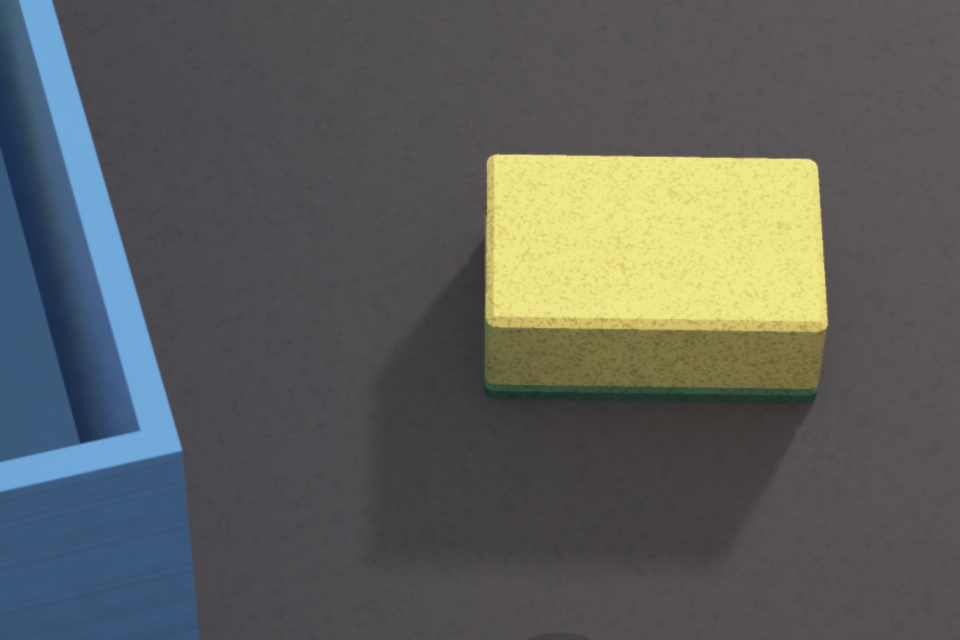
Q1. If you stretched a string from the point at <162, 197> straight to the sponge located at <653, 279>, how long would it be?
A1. 149 mm

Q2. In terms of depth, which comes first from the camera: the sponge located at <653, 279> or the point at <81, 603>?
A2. The point at <81, 603>

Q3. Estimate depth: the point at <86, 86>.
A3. 1023 mm

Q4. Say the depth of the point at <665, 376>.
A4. 950 mm

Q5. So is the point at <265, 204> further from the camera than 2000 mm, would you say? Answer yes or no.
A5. No

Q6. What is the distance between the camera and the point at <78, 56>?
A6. 1030 mm

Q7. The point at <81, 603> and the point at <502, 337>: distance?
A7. 192 mm

